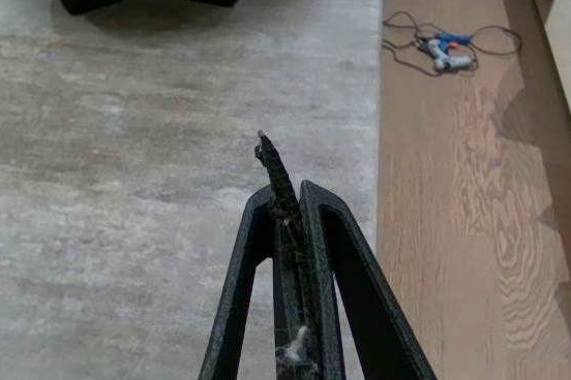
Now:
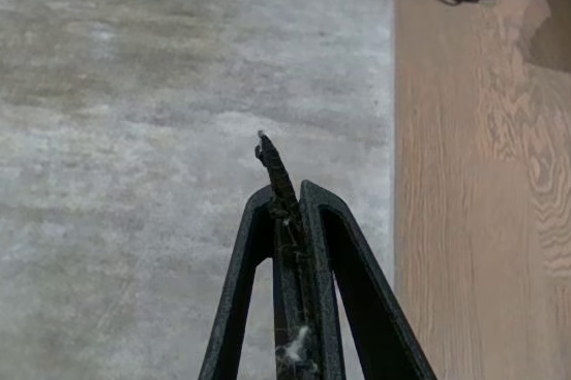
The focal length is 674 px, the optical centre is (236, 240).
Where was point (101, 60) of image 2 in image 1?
[112, 134]
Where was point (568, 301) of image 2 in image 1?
[525, 372]
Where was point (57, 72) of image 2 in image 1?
[72, 147]
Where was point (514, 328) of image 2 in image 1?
out of view
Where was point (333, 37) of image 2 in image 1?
[324, 111]
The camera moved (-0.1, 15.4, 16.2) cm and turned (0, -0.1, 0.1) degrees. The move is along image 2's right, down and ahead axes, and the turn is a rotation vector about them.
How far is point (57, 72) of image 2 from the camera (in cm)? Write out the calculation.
Match in image 1: (72, 147)
Lens distortion: small
Corrected for the turn = (72, 147) rotated by (0, 0.1, -0.1) degrees = (73, 147)
Disparity in y = 147 - 72 = 75 px
Pixels from centre = 147 - 240 = -93 px
Depth = (focal length * move down - pixels from centre * move ahead) / disparity = (674 * 15.4 - (-93) * 16.2) / 75 = (10379.6 - (-1506.6)) / 75 = 11886.2 / 75 = 158.5 cm
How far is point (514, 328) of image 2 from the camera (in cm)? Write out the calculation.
Match in image 1: out of view, so can't triangulate
Depth by eye ≈ 109.7 cm
